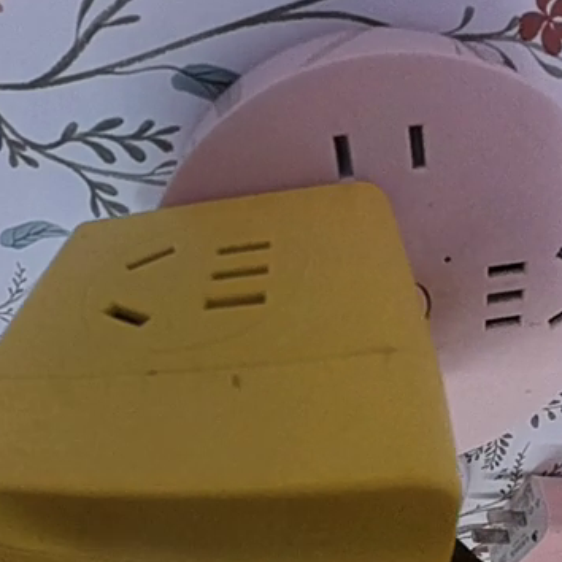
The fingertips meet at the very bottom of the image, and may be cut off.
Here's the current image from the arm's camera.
- How far should you strafe to line up with the round pink socket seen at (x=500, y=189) in millimetres?
- Roughly 49 mm right for the round pink socket.
- How far should you strafe to line up with the yellow cube adapter in millimetres?
- Roughly 5 mm left for the yellow cube adapter.
- How far should you strafe to line up with the plug seen at (x=561, y=527) in millimetres?
- Roughly 111 mm right for the plug seen at (x=561, y=527).
